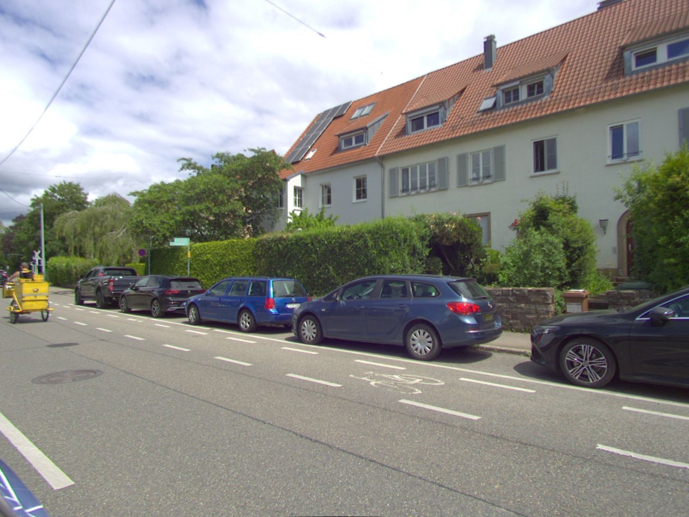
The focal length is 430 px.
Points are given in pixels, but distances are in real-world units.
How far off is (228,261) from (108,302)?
205 inches

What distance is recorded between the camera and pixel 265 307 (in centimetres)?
1059

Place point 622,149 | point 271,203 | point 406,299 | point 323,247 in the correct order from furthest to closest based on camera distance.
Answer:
point 271,203 > point 622,149 > point 323,247 > point 406,299

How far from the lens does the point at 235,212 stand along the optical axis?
2247 centimetres

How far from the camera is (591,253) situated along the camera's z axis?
1108 cm

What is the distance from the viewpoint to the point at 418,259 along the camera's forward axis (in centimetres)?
1442

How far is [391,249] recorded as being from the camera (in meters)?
13.1

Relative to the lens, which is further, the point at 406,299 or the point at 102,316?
the point at 102,316

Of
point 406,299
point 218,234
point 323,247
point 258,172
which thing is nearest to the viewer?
point 406,299

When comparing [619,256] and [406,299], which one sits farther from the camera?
[619,256]

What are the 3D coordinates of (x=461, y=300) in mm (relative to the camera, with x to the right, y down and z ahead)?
(1971, 692, 7248)

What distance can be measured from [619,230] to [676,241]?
8773 millimetres

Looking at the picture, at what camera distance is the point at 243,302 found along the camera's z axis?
11113 mm

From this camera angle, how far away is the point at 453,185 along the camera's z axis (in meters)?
20.9

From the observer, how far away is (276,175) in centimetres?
2516

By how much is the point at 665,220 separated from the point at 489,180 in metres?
11.4

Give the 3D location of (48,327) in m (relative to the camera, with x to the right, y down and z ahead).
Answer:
(-8.42, 1.91, 12.11)

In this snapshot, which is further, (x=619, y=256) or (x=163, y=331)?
(x=619, y=256)

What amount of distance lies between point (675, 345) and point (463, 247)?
34.8 ft

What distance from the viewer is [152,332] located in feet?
37.1

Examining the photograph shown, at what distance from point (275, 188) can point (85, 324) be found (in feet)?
42.6

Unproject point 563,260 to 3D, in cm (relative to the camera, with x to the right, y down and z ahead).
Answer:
(539, 4, 1065)

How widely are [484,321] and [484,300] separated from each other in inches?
17.6
